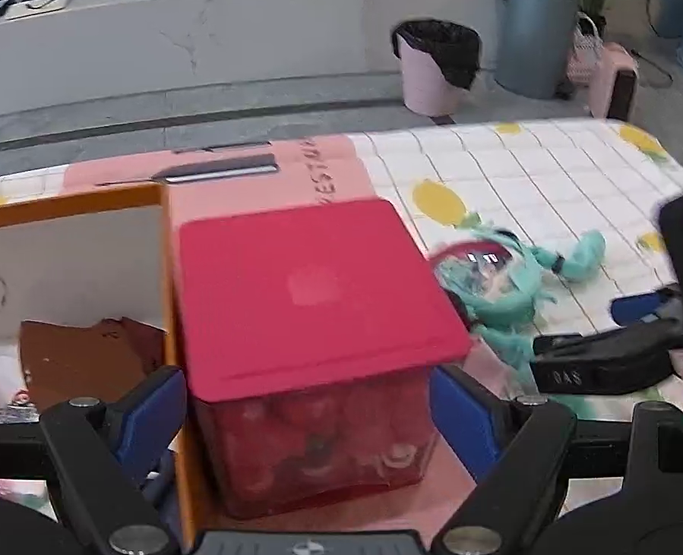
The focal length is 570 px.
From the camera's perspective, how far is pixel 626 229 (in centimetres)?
48.9

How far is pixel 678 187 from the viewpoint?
1.791 feet

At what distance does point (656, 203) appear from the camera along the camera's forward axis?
1.717 feet

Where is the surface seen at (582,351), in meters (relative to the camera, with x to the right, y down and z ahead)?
(0.112, 0.036, 0.246)

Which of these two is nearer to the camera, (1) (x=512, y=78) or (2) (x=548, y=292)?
(2) (x=548, y=292)

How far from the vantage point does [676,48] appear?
2.18 meters

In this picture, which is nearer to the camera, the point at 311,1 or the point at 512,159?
the point at 512,159

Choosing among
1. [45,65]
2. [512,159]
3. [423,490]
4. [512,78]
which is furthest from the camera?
[512,78]

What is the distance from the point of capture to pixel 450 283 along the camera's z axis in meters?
0.39

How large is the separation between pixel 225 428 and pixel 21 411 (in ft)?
0.53

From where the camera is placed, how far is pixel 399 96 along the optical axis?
5.294 feet

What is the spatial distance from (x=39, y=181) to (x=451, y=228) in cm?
39.2

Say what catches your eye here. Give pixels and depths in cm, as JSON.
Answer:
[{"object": "red-lidded box", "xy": [317, 334], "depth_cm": 23.3}]

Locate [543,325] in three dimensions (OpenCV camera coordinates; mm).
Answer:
(148, 36, 397)

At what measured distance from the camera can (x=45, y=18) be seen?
132.7 cm

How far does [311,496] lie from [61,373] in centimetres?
16.5

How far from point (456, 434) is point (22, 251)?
29.8 centimetres

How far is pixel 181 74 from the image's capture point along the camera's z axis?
1.57 meters
